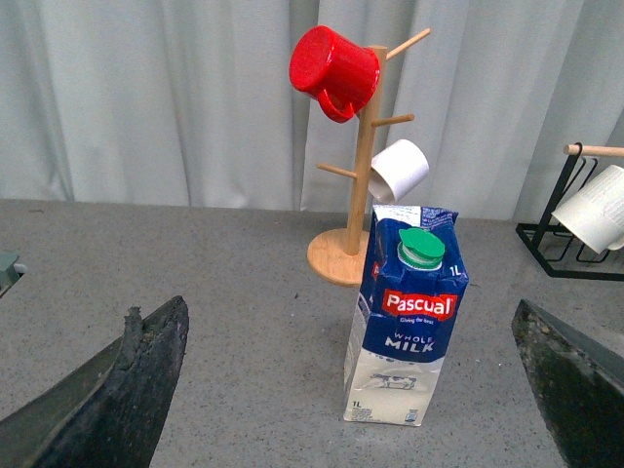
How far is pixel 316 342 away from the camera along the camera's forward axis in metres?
0.451

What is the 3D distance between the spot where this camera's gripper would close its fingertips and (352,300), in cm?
41.8

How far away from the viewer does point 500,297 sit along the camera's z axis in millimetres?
537

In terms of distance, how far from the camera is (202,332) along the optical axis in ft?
1.486

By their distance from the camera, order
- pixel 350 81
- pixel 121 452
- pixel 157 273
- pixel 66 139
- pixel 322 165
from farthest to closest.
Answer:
pixel 66 139 → pixel 157 273 → pixel 322 165 → pixel 350 81 → pixel 121 452

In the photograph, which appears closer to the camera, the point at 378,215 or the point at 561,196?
the point at 378,215

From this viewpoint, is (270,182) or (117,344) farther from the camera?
(270,182)

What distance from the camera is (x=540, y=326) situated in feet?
0.291

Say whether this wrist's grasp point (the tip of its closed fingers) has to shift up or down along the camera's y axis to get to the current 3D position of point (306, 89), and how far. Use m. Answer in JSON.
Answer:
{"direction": "up", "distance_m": 0.172}

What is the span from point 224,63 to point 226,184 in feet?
0.649

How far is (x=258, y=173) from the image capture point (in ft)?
2.166

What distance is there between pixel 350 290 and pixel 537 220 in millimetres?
442

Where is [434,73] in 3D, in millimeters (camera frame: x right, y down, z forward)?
(179, -244, 565)

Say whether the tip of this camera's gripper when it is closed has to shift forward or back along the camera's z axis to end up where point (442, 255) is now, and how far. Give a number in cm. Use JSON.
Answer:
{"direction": "forward", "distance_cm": 17.1}

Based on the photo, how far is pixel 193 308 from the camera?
0.485 m

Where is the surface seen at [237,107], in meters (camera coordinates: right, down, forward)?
(-0.114, -0.206, 0.602)

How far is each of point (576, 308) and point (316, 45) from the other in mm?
481

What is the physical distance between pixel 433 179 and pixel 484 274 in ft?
0.630

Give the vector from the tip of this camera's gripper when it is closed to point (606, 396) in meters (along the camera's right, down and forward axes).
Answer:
(0.044, 0.010, -0.030)

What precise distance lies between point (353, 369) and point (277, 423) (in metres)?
0.095

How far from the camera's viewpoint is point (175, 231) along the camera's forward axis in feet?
2.054

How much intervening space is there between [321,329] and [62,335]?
29.5 centimetres

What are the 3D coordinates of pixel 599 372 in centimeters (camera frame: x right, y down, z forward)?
(5.4, 2.5, 7.3)

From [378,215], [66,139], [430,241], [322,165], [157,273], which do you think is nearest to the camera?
[430,241]

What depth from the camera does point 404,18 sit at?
1.788 ft

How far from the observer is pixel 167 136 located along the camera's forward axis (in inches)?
24.78

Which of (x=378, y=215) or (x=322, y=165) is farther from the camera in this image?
(x=322, y=165)
